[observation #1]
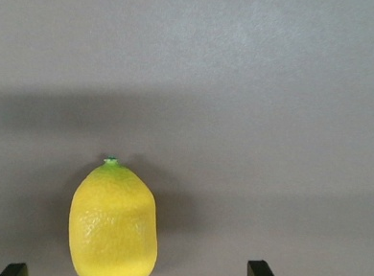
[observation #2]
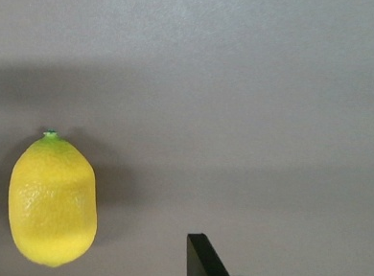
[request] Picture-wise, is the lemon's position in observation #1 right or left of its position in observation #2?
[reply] right
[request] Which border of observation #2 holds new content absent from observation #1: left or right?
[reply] right
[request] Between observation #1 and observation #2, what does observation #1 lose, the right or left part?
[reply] right
